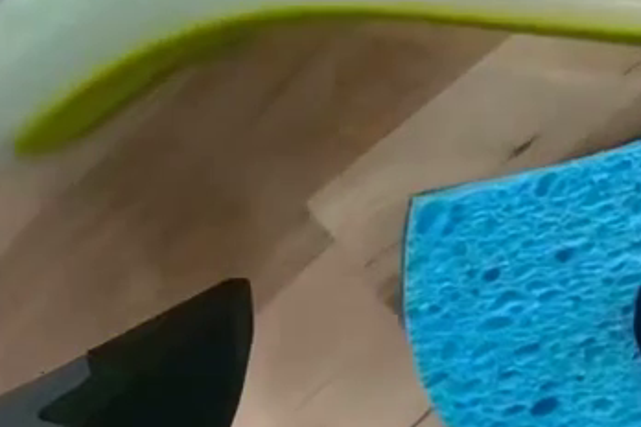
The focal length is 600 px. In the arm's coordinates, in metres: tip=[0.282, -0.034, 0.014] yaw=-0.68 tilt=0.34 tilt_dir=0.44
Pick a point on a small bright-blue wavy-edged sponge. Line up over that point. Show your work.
Small bright-blue wavy-edged sponge: pixel (582, 315)
Spot straight below the gripper: (457, 313)
Gap right in the image ~ 0.021 m
Gap up in the image ~ 0.000 m
Image right, in the arm's axes = (cos(yaw), sin(yaw)) = (cos(-0.68), sin(-0.68)) = (0.778, -0.629)
Image up, in the arm's axes = (-sin(yaw), cos(yaw)) = (0.629, 0.778)
Move = gap right * image right + gap up * image up = 0.021 * (0.778, -0.629) + 0.000 * (0.629, 0.778) = (0.016, -0.013) m
Target = tip + move = (0.282, -0.034) + (0.016, -0.013) = (0.298, -0.047) m
Distance to move = sqrt(0.016**2 + (-0.013)**2) = 0.021 m
Lined up already (within 0.02 m)? 0.021 >= 0.02, so no
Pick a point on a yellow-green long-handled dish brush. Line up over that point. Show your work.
Yellow-green long-handled dish brush: pixel (360, 0)
Spot straight below the gripper: (457, 313)
Gap right in the image ~ -0.019 m
Gap up in the image ~ 0.053 m
Image right, in the arm's axes = (cos(yaw), sin(yaw)) = (cos(-0.68), sin(-0.68)) = (0.778, -0.629)
Image up, in the arm's axes = (-sin(yaw), cos(yaw)) = (0.629, 0.778)
Move = gap right * image right + gap up * image up = -0.019 * (0.778, -0.629) + 0.053 * (0.629, 0.778) = (0.019, 0.053) m
Target = tip + move = (0.282, -0.034) + (0.019, 0.053) = (0.301, 0.019) m
Distance to move = sqrt(0.019**2 + 0.053**2) = 0.056 m
Lined up already (within 0.02 m)? 0.056 >= 0.02, so no
